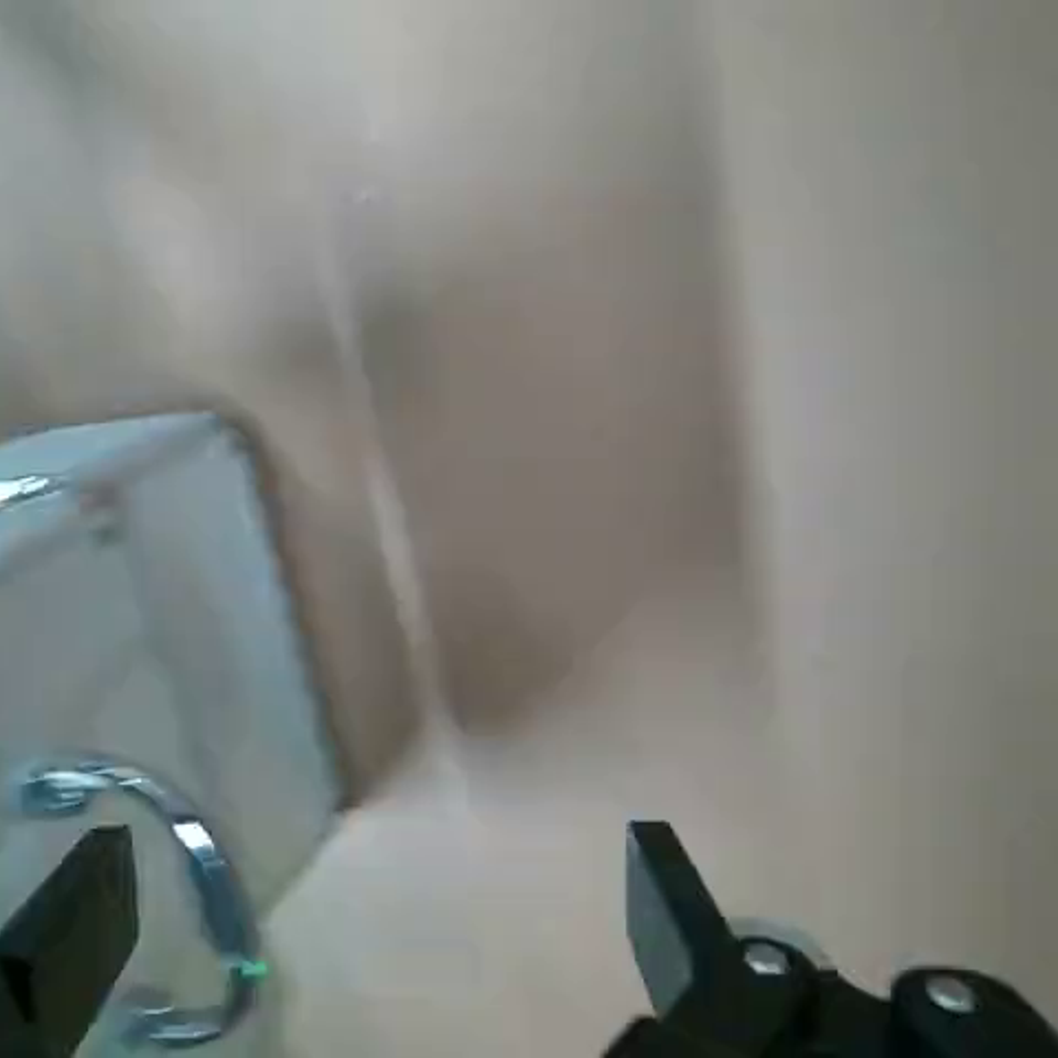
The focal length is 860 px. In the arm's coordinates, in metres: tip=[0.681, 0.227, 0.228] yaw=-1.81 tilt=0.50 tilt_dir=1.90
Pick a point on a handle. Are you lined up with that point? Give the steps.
Handle: pixel (58, 787)
Going straight down, the gripper lands at: (643, 484)
Error right in the image ≈ -0.166 m
Error up in the image ≈ -0.087 m
Image right, in the arm's axes = (cos(yaw), sin(yaw)) = (cos(-1.81), sin(-1.81)) = (-0.237, -0.972)
Image up, in the arm's axes = (-sin(yaw), cos(yaw)) = (0.972, -0.237)
Move = error right * image right + error up * image up = -0.166 * (-0.237, -0.972) + (-0.087) * (0.972, -0.237) = (-0.045, 0.182) m
New position = tip + move = (0.681, 0.227) + (-0.045, 0.182) = (0.636, 0.409) m
Distance to move = sqrt((-0.045)^2 + 0.182^2) = 0.187 m
Lined up (within 0.02 m)? 0.187 >= 0.02, so no
